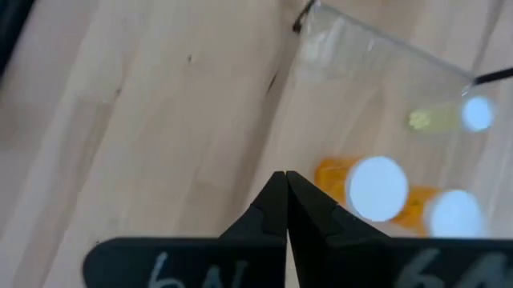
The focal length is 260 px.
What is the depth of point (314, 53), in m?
0.241
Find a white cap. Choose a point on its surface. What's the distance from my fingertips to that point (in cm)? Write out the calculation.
Where the fingertips would meet: at (280, 187), depth ≈ 10.9 cm
White cap: at (377, 182), depth ≈ 17.5 cm
Forward = object depth - fingertip depth = 17.5 - 10.9 = 6.6 cm
Right of the fingertips ≈ 7.2 cm
Down from the fingertips ≈ 0.9 cm
Total distance = sqrt(forward^2 + right^2 + down^2) = sqrt(6.6^2 + 7.2^2 + 0.9^2) = 9.8 cm
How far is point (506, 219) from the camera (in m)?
0.337
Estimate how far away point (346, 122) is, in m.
0.245
